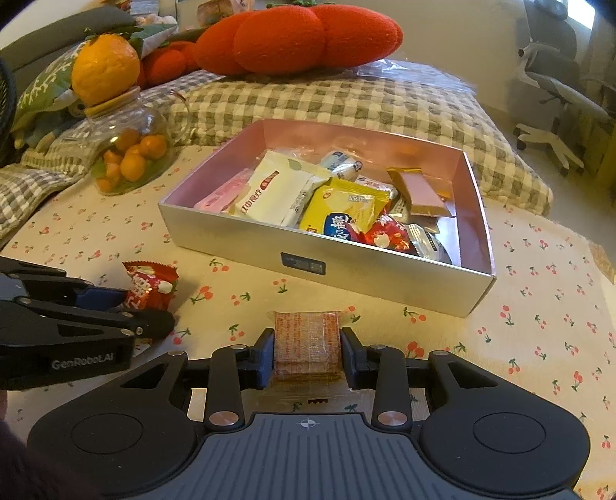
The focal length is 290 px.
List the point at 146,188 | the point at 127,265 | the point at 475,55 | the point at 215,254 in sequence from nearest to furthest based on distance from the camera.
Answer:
the point at 127,265 < the point at 215,254 < the point at 146,188 < the point at 475,55

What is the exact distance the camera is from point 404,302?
0.19m

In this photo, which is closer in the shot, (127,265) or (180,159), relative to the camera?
(127,265)

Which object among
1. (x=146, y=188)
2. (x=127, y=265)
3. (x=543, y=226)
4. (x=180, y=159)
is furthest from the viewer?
(x=180, y=159)

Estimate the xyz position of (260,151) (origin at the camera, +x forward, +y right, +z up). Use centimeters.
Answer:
(34.3, -6.2, 14.5)

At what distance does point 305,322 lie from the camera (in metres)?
0.14

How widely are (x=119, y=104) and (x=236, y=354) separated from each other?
13.83 inches

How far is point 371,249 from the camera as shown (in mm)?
168

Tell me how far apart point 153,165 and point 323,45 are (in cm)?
28.4

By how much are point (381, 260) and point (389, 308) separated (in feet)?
0.13

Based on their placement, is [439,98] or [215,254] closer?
[215,254]

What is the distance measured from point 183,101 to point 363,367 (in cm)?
45.7

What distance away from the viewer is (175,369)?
7.6 centimetres

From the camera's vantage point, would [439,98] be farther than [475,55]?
No

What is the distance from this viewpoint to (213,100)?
356 mm

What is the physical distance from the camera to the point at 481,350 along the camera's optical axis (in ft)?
0.54

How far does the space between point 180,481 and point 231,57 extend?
1.523 ft

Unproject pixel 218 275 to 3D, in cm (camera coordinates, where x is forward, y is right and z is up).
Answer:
(21.5, -7.0, -0.8)

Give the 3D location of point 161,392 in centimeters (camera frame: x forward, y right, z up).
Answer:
(6.2, -3.8, -3.3)

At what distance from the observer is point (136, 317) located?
0.473ft

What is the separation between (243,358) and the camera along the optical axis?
96mm

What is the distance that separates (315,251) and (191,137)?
0.32 m

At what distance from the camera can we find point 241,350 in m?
0.10
